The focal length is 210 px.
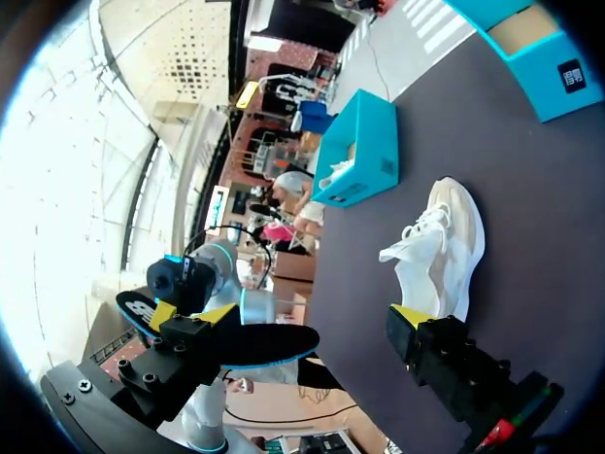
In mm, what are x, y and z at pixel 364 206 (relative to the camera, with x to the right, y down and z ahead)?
(207, -69, 661)

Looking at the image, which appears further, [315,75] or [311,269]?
[315,75]

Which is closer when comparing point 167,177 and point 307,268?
point 307,268

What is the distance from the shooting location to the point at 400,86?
1837mm

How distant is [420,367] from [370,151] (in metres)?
0.51

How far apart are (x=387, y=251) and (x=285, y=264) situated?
3051mm

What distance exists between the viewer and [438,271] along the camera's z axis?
0.728 ft

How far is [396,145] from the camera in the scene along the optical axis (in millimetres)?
512

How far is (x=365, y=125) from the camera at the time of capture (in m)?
0.49

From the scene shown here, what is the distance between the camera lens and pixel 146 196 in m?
5.05

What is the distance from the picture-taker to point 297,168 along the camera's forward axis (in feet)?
7.08

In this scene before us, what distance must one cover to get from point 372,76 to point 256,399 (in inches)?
223.47

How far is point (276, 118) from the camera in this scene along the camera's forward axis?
6.45 metres

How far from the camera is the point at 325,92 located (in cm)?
483.2

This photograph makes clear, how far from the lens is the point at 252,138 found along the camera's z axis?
6.83 m

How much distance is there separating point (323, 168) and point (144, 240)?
21.809 feet

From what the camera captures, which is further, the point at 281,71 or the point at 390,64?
the point at 281,71

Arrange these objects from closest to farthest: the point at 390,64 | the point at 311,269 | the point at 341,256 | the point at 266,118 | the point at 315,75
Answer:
1. the point at 341,256
2. the point at 390,64
3. the point at 311,269
4. the point at 315,75
5. the point at 266,118

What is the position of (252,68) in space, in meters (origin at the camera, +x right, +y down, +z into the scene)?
(-1.748, -5.318, 5.217)

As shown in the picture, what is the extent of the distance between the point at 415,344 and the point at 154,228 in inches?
277.56

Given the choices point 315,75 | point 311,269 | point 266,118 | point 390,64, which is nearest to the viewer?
point 390,64

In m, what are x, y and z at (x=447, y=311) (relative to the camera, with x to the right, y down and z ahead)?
(0.201, 0.118, 0.215)

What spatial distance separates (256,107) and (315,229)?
5.74 m
